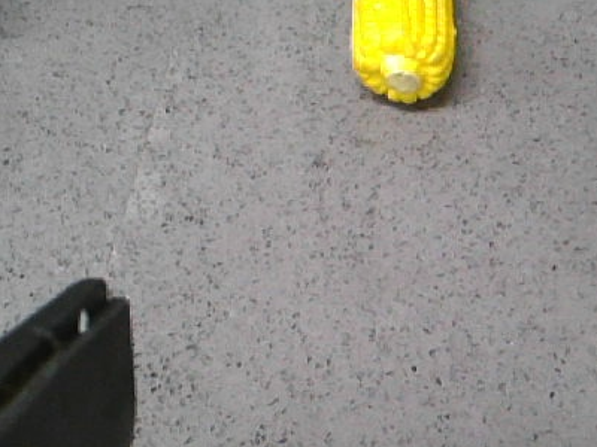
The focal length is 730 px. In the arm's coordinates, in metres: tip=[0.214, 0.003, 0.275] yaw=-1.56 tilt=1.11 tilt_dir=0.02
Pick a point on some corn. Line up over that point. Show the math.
Corn: pixel (405, 30)
Where the gripper would land: below the picture
Offset right in the picture ~ 0.018 m
Offset up in the picture ~ 0.208 m
Picture right, in the arm's axes = (cos(yaw), sin(yaw)) = (cos(-1.56), sin(-1.56)) = (0.011, -1.000)
Picture up, in the arm's axes = (-sin(yaw), cos(yaw)) = (1.000, 0.011)
Move = offset right * picture right + offset up * picture up = 0.018 * (0.011, -1.000) + 0.208 * (1.000, 0.011) = (0.208, -0.016) m
New position = tip + move = (0.214, 0.003) + (0.208, -0.016) = (0.422, -0.013) m
Distance to move = sqrt(0.208**2 + (-0.016)**2) = 0.209 m
Lined up to begin with (within 0.02 m)? 0.209 >= 0.02, so no
